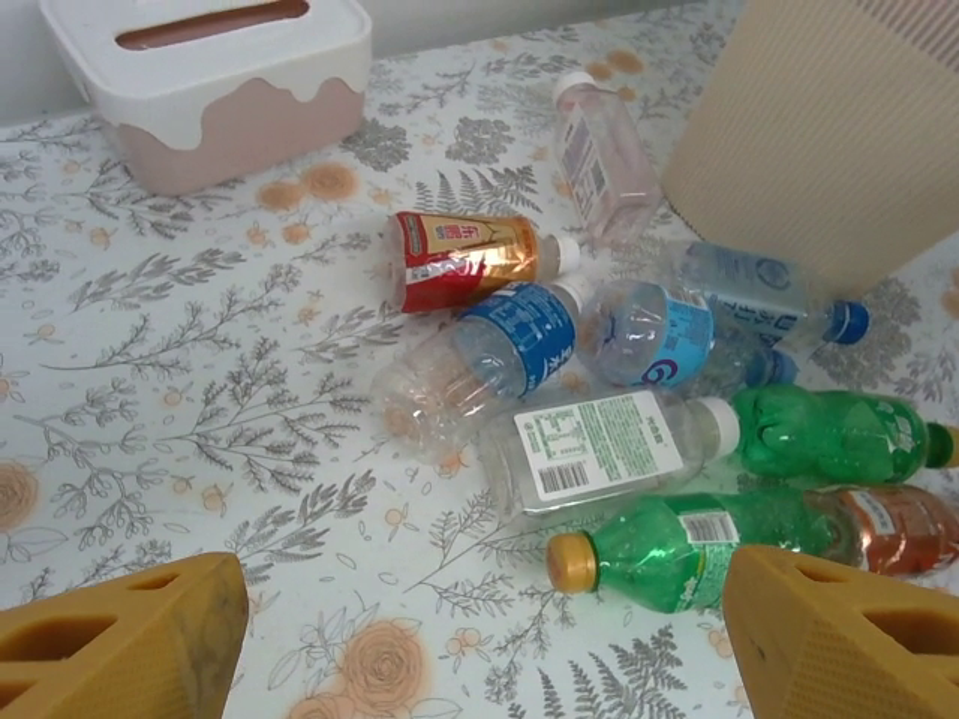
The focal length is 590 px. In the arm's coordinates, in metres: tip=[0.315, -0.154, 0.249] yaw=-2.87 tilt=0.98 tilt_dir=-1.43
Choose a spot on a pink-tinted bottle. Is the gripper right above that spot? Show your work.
Pink-tinted bottle: pixel (604, 164)
Going straight down, the gripper lands at: (395, 662)
Gap right in the picture ≈ 0.131 m
Gap up in the picture ≈ 0.327 m
Picture right, in the arm's axes = (cos(yaw), sin(yaw)) = (cos(-2.87), sin(-2.87)) = (-0.963, -0.268)
Picture up, in the arm's axes = (-sin(yaw), cos(yaw)) = (0.268, -0.963)
Move = gap right * picture right + gap up * picture up = 0.131 * (-0.963, -0.268) + 0.327 * (0.268, -0.963) = (-0.039, -0.350) m
Goal = tip + move = (0.315, -0.154) + (-0.039, -0.350) = (0.276, -0.504) m
Length of the move = sqrt((-0.039)^2 + (-0.350)^2) = 0.352 m
Lined up (within 0.02 m)? 0.352 >= 0.02, so no
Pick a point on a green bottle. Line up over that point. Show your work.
Green bottle: pixel (664, 553)
Going straight down, the gripper lands at: (395, 662)
Gap right in the picture ≈ 0.132 m
Gap up in the picture ≈ 0.048 m
Picture right, in the arm's axes = (cos(yaw), sin(yaw)) = (cos(-2.87), sin(-2.87)) = (-0.963, -0.268)
Picture up, in the arm's axes = (-sin(yaw), cos(yaw)) = (0.268, -0.963)
Move = gap right * picture right + gap up * picture up = 0.132 * (-0.963, -0.268) + 0.048 * (0.268, -0.963) = (-0.114, -0.082) m
Goal = tip + move = (0.315, -0.154) + (-0.114, -0.082) = (0.201, -0.236) m
Length of the move = sqrt((-0.114)^2 + (-0.082)^2) = 0.140 m
Lined up before moving (within 0.02 m)? 0.140 >= 0.02, so no
